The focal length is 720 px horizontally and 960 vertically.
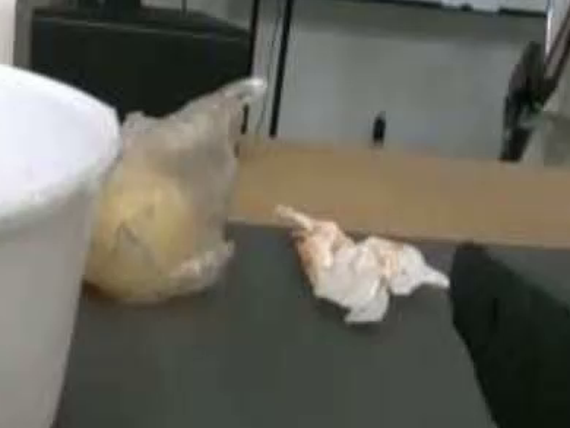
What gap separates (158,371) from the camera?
315 mm

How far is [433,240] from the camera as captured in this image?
1.832 ft

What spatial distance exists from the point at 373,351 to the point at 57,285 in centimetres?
20.1

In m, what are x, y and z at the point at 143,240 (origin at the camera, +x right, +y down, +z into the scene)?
(-0.074, 0.010, 0.364)

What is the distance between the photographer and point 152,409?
0.29 metres

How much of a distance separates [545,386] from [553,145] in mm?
2255

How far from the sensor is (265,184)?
2.068 feet

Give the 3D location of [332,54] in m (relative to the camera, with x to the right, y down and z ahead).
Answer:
(0.186, -0.520, 3.267)

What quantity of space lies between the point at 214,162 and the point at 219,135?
1.3 centimetres

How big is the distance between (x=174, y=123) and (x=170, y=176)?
29mm

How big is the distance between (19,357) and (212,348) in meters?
0.15

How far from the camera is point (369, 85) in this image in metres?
3.36

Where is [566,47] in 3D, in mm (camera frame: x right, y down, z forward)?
(782, -355, 2290)

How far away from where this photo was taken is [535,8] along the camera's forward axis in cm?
331.6

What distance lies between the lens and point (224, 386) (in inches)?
12.54

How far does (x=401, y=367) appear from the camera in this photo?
372 millimetres

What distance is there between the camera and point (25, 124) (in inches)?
12.25

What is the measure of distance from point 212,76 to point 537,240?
0.28 metres
